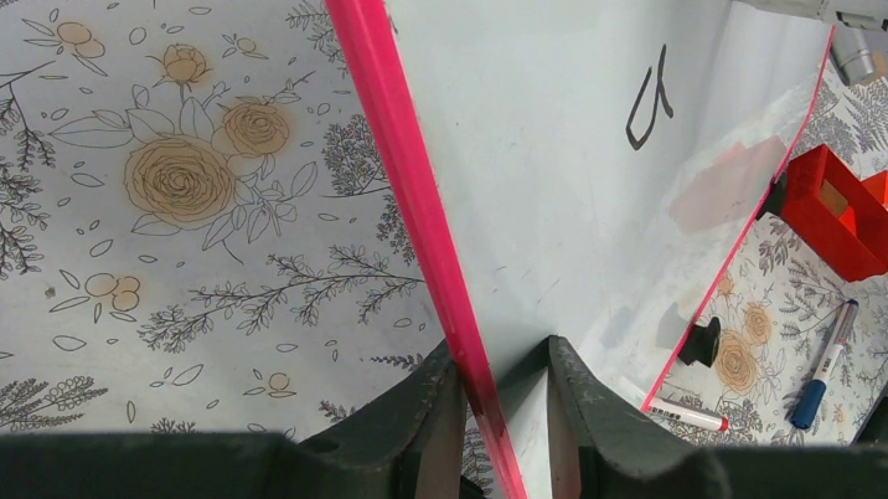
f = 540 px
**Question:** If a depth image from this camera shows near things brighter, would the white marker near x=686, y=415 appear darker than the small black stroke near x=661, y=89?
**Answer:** yes

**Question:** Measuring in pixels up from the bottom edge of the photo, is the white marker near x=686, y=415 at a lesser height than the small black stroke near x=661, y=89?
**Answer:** yes

